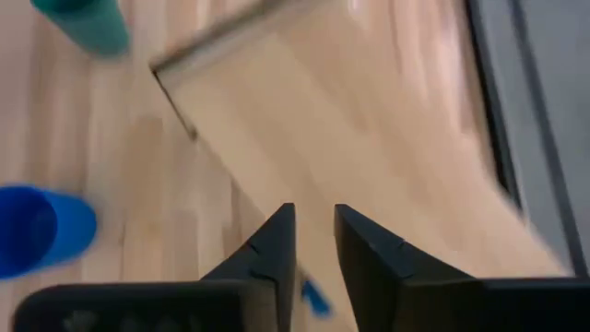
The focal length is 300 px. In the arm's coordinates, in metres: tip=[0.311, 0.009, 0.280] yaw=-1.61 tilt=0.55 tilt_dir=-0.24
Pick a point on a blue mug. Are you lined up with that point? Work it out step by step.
Blue mug: at (48, 220)
Where the gripper would land: (274, 219)
Error right in the image ≈ -0.269 m
Error up in the image ≈ -0.002 m
Image right, in the arm's axes = (cos(yaw), sin(yaw)) = (cos(-1.61), sin(-1.61)) = (-0.039, -0.999)
Image up, in the arm's axes = (-sin(yaw), cos(yaw)) = (0.999, -0.039)
Move = error right · image right + error up · image up = -0.269 · (-0.039, -0.999) + (-0.002) · (0.999, -0.039) = (0.008, 0.269) m
New position = tip + move = (0.311, 0.009) + (0.008, 0.269) = (0.319, 0.278) m
Distance to move = √(0.008² + 0.269²) = 0.269 m
Lined up (within 0.02 m)? 0.269 ≥ 0.02, so no
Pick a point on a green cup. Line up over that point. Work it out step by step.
Green cup: at (88, 18)
Where the gripper would land: (274, 219)
Error right in the image ≈ -0.208 m
Error up in the image ≈ 0.212 m
Image right, in the arm's axes = (cos(yaw), sin(yaw)) = (cos(-1.61), sin(-1.61)) = (-0.039, -0.999)
Image up, in the arm's axes = (-sin(yaw), cos(yaw)) = (0.999, -0.039)
Move = error right · image right + error up · image up = -0.208 · (-0.039, -0.999) + 0.212 · (0.999, -0.039) = (0.220, 0.200) m
New position = tip + move = (0.311, 0.009) + (0.220, 0.200) = (0.531, 0.209) m
Distance to move = √(0.220² + 0.200²) = 0.297 m
Lined up before moving (within 0.02 m)? 0.297 ≥ 0.02, so no
